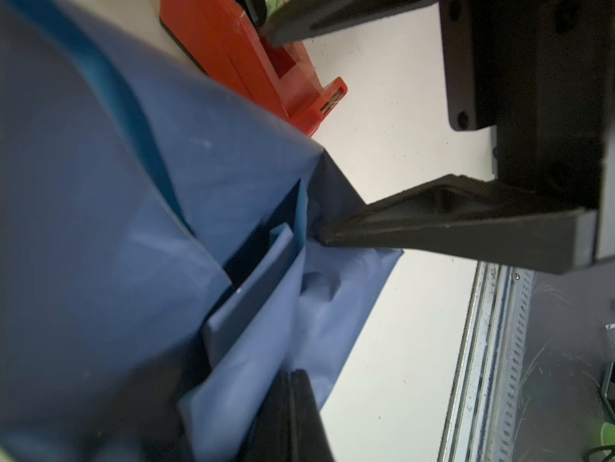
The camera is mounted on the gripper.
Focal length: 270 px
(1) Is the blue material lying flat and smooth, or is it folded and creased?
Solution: The blue material is folded and creased.
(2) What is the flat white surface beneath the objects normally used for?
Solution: It is normally used as a work surface on which objects are placed and handled.
(3) Between the surface at <377, 285> and the surface at <495, 218>, which is further from where the shot was taken?
Solution: the surface at <377, 285>
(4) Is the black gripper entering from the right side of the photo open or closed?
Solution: The gripper on the right is open, with its two jaws spread apart.
(5) Estimate the depth separation of the surface at <433, 314> relative to the surface at <589, 20>. Roughly is fine. Spell it out.
Solution: twenty-seven centimetres
(6) What distance separates the red tape dispenser at <252, 52> from the camera? Roughly is fine. Spell it out.
Solution: nineteen centimetres
